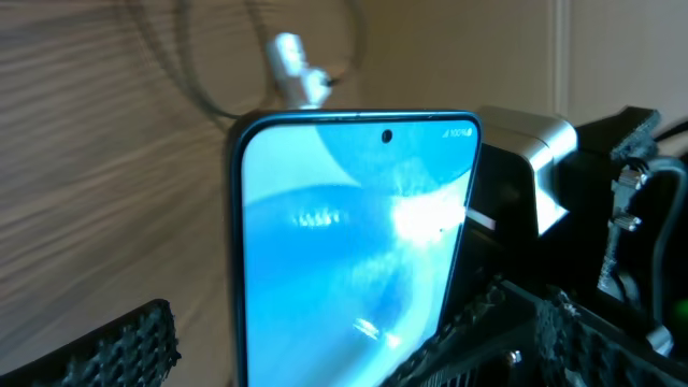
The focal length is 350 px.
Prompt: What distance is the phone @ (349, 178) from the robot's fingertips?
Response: Approximately 1.6 in.

